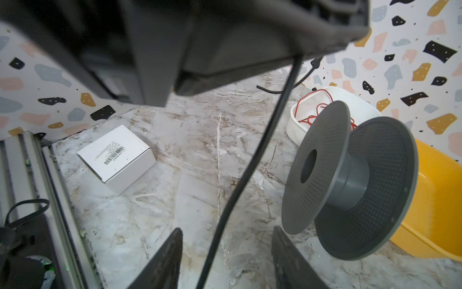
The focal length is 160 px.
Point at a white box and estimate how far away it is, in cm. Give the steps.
Location: (119, 158)
Edges: (101, 136), (138, 178)
Span in the image = sqrt((138 - 101)**2 + (178 - 136)**2) = 56 px
True span ~ 10.2 cm
Depth = focal length * true span / span in the image = 160 * 10.2 / 56 = 29.1 cm
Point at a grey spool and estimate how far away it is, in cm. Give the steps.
Location: (352, 180)
Edges: (326, 250), (376, 117)
Span in the image = sqrt((376 - 326)**2 + (250 - 117)**2) = 142 px
True span ~ 19.3 cm
Depth = focal length * true span / span in the image = 160 * 19.3 / 142 = 21.7 cm
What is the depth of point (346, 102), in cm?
48.2
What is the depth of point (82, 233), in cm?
26.3
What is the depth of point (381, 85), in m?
0.460
